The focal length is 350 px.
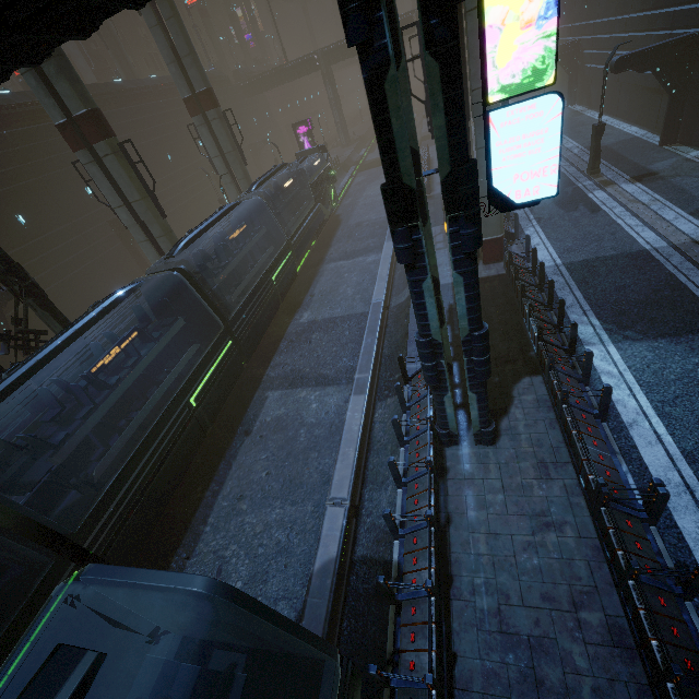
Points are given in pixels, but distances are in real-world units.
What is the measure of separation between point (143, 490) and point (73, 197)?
2767cm

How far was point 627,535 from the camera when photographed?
243 inches

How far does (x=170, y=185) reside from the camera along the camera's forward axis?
36281 millimetres

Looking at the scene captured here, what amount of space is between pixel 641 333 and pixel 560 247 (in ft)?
20.3

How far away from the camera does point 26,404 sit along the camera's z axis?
11.5 meters

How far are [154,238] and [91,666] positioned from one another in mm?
19182

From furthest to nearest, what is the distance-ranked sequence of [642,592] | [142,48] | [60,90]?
[142,48], [60,90], [642,592]

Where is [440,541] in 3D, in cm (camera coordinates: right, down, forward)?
(197, 413, 754)

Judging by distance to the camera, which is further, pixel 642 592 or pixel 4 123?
pixel 4 123

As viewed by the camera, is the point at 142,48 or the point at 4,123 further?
the point at 142,48

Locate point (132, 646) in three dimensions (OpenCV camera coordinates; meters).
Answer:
(-5.44, 7.44, 8.77)

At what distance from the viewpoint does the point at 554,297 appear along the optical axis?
12.6m

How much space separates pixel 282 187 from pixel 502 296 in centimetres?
1445

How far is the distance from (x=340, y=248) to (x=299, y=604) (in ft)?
71.2

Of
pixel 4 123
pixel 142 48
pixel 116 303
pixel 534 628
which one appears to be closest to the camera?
pixel 534 628

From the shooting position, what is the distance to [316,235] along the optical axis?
83.9 ft

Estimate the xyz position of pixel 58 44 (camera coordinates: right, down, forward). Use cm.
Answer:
(-546, -573, 655)

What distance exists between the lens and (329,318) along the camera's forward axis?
18.2m

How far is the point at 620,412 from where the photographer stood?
857 cm

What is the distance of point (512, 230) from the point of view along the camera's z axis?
17328 millimetres

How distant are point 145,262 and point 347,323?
77.4 ft

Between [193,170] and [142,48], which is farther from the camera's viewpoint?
[142,48]

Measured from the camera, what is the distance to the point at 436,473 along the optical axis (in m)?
8.53
